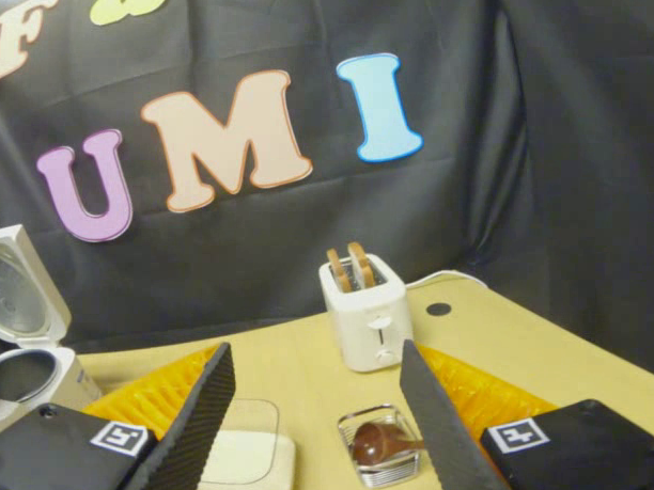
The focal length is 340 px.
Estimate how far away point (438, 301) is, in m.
0.732
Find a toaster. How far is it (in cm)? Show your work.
Pixel: (367, 315)
Opposite edges: (331, 317), (405, 294)
Apparent size = sqrt((405 - 331)^2 + (317 - 294)^2) = 77 px
True size ≈ 12.4 cm
Distance from the camera = focal length * true size / apparent size = 340 * 12.4 / 77 = 54.8 cm
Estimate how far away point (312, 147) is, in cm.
82.2
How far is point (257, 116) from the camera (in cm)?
78.2
